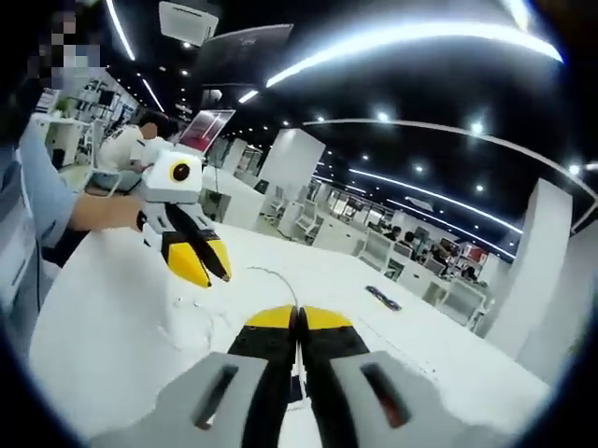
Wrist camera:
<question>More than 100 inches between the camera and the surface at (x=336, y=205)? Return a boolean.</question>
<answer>true</answer>
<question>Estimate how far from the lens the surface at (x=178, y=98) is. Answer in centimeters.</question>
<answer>Roughly 439.0 centimeters from the viewpoint.</answer>
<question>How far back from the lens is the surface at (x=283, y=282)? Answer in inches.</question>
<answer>That's 18.6 inches.</answer>
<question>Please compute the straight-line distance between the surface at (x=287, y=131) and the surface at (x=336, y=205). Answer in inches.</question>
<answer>Somewhere around 100.0 inches.</answer>
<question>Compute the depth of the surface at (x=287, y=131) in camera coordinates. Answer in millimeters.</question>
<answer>Roughly 5067 millimeters from the viewpoint.</answer>
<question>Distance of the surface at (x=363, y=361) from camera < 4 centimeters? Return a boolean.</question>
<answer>false</answer>
